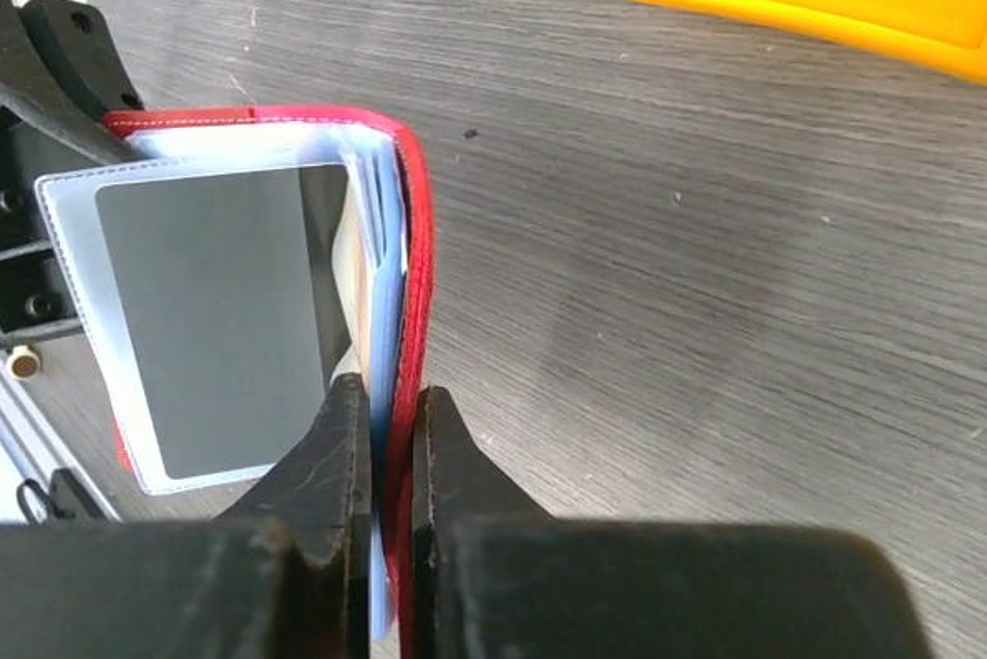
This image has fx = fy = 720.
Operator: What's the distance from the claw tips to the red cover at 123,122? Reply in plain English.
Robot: The red cover at 123,122 is located 0.108 meters from the end effector's fingertips.
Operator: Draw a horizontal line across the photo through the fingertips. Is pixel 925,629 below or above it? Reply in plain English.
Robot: In the photo, pixel 925,629 is below the fingertips.
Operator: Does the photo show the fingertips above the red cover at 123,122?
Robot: No.
